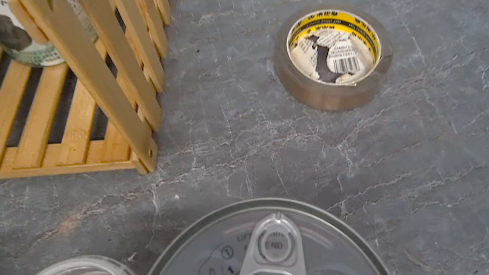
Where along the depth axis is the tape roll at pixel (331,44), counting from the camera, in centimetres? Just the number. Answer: 29.8
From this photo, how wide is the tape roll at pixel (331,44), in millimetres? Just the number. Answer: 98
